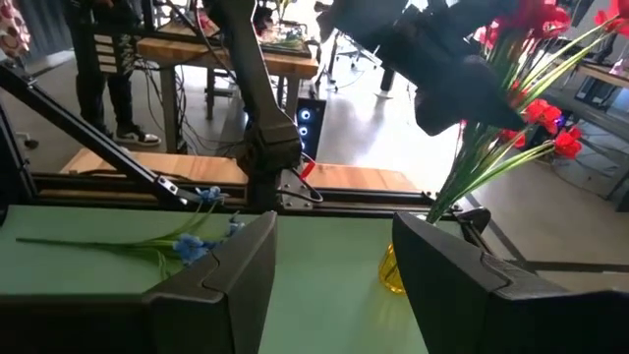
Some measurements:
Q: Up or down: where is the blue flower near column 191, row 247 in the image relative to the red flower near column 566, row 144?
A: down
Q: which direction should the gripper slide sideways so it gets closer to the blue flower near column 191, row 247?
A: left
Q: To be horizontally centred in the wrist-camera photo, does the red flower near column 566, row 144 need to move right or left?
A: left
